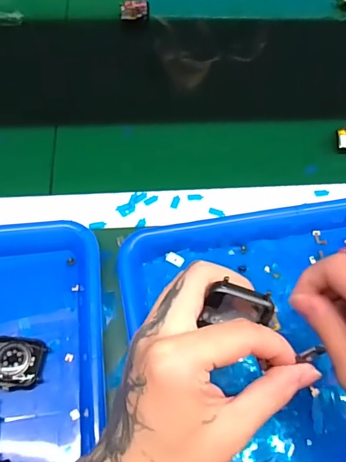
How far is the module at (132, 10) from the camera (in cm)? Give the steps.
Edge pixels: (120, 10), (149, 10)
Physical size: about 4.1 cm
Apparent size = 149 - 120 = 29 px
Focal length: about 420 px
Distance from the camera = focal length * physical size / apparent size = 420 * 4.1 / 29 = 59.4 cm
